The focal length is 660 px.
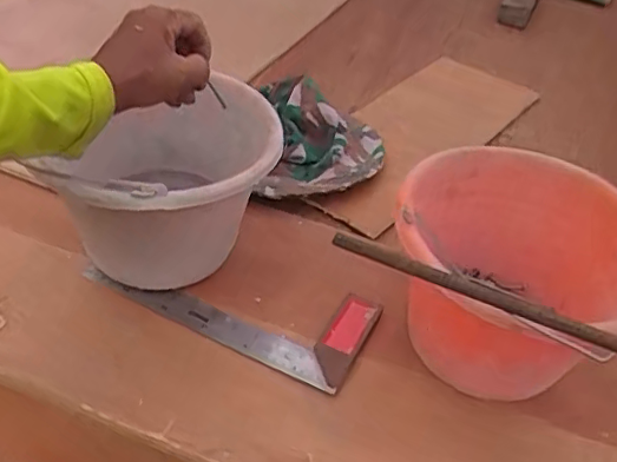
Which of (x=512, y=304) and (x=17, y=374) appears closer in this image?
(x=512, y=304)

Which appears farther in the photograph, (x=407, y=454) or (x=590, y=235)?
(x=590, y=235)

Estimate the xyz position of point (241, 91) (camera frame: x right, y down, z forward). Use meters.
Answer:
(-0.071, -0.148, 0.691)

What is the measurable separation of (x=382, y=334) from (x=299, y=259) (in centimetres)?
13.2

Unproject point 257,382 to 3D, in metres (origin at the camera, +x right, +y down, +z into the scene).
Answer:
(-0.048, 0.144, 0.624)

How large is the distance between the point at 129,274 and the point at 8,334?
12.9 centimetres

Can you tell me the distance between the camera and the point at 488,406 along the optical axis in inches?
25.00

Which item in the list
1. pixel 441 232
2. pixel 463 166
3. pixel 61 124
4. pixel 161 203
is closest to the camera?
pixel 61 124

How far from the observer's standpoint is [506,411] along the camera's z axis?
2.077 ft

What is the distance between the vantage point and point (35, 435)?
64.6 cm

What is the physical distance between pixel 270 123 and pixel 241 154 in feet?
0.21

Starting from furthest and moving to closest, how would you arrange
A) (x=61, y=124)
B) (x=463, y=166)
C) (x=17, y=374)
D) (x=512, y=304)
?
(x=463, y=166) > (x=17, y=374) > (x=61, y=124) > (x=512, y=304)

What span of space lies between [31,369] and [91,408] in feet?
0.24

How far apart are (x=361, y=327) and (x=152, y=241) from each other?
0.753 feet

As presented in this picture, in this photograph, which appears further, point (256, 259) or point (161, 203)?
point (256, 259)

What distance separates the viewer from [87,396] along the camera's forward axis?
1.948 feet

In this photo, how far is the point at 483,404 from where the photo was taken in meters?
0.64

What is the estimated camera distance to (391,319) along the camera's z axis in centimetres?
68.4

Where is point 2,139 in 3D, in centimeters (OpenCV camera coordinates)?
(-21.8, -6.5, 46.4)

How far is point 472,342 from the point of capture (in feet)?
2.04

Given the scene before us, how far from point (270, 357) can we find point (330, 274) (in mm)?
135

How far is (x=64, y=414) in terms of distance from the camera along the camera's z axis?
0.61 m

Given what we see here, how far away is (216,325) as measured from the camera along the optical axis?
0.66 m
